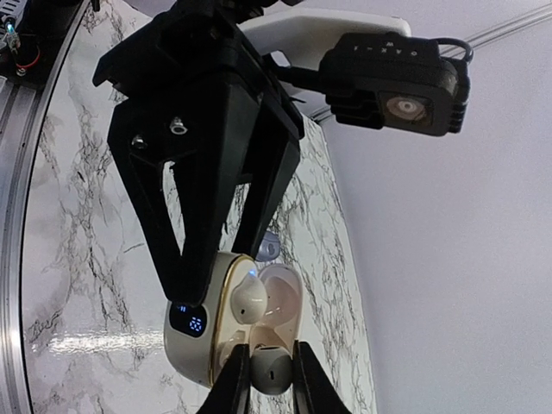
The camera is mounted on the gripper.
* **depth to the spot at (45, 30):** 24.3 cm
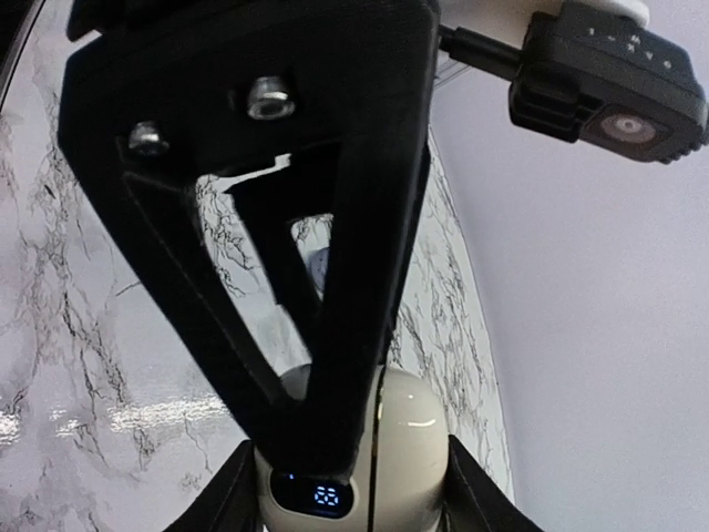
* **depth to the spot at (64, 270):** 21.5 cm
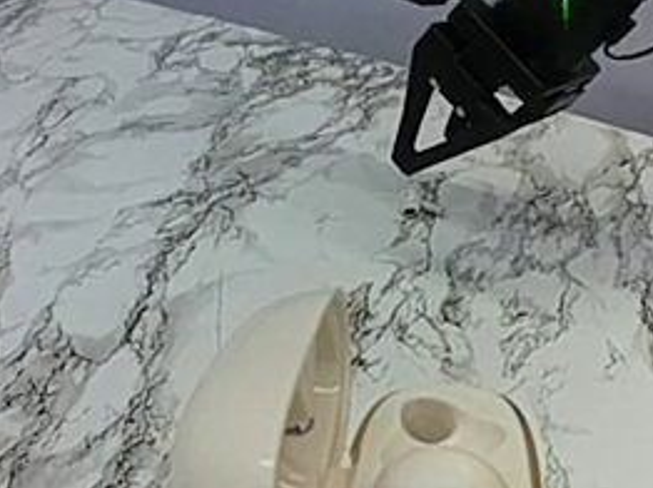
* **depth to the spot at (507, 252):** 52.4 cm
